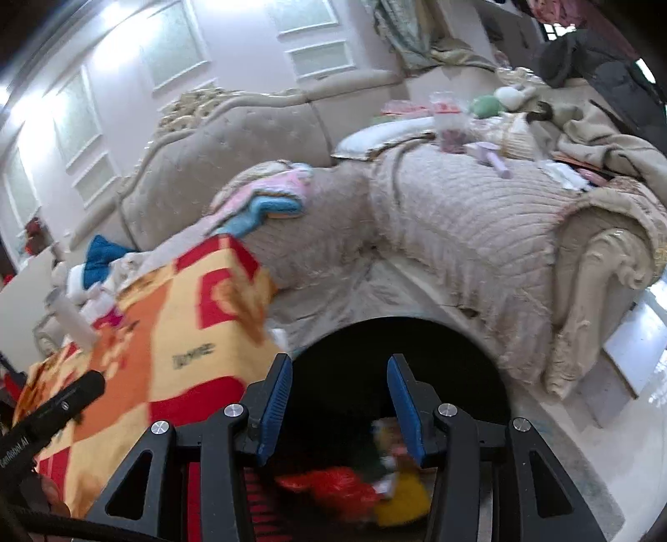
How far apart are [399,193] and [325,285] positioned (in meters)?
0.509

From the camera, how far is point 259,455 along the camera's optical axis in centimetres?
6.1

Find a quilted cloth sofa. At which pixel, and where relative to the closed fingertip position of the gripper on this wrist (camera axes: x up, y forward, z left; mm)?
(471, 224), offset (217, 437, -342)

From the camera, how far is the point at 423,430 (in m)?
0.068

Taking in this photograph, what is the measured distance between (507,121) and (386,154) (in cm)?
56.8

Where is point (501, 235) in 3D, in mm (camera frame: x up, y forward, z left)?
(136, 479, -373)

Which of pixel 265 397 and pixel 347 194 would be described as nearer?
pixel 265 397

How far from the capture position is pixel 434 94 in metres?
0.743

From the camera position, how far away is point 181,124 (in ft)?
3.959

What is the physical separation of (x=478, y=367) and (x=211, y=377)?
0.242m

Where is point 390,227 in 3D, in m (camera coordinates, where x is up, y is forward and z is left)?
(0.288, 1.040, -0.233)

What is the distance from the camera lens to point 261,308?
1.748 ft

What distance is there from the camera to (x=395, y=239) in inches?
41.17

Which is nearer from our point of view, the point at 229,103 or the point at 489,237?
the point at 489,237

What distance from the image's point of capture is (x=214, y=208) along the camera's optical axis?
106.2 centimetres

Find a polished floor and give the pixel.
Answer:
(602, 455)

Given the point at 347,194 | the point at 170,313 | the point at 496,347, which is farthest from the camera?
the point at 347,194

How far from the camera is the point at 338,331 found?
0.241m

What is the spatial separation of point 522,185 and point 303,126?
1.366 meters
